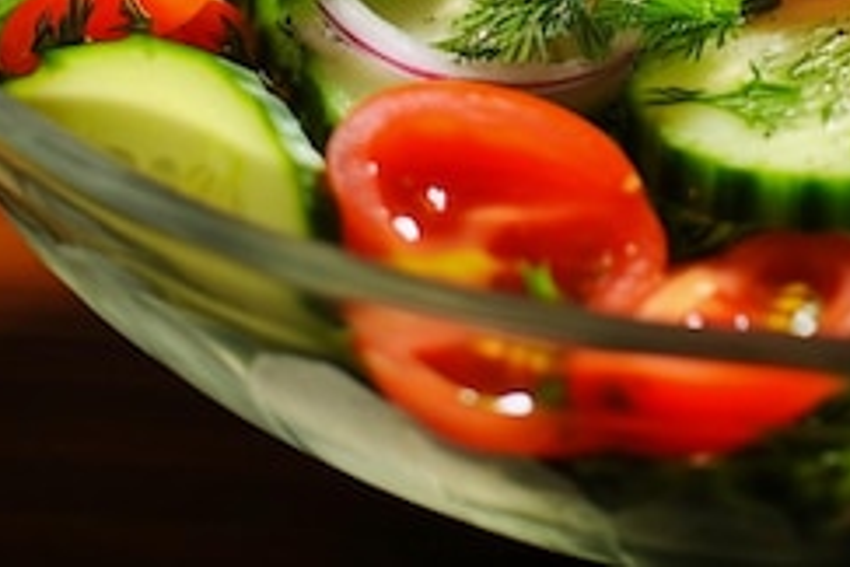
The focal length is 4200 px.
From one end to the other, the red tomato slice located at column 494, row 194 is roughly 0.031 metres.
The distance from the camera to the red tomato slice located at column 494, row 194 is 0.369 metres.
